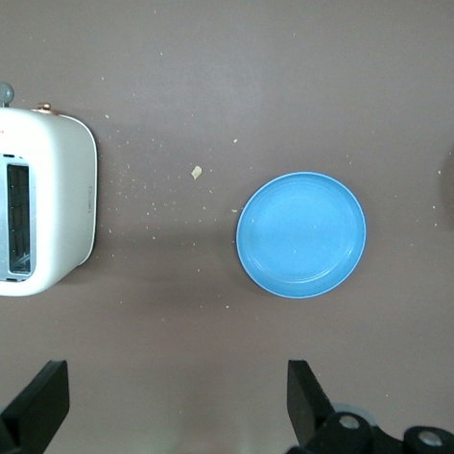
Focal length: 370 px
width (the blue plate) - 196 millimeters
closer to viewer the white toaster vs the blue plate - the white toaster
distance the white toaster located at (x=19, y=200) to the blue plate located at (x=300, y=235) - 403 millimeters
